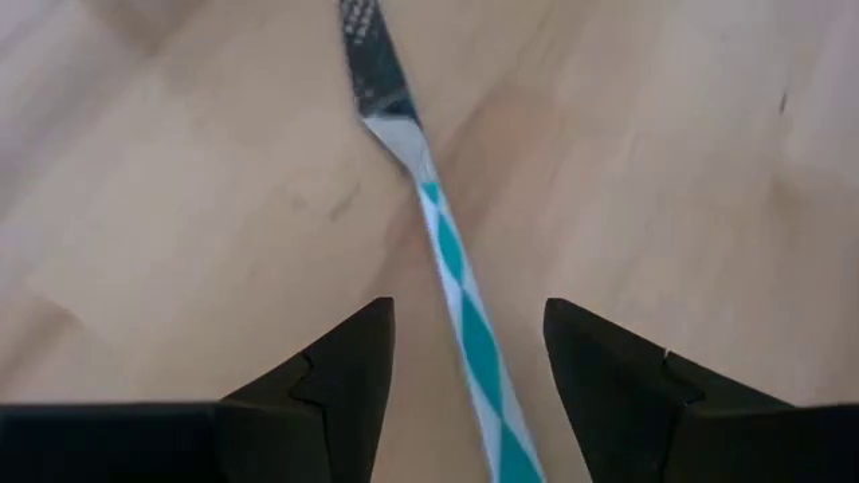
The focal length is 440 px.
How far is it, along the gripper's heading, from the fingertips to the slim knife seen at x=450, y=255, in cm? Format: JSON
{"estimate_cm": 2.2}
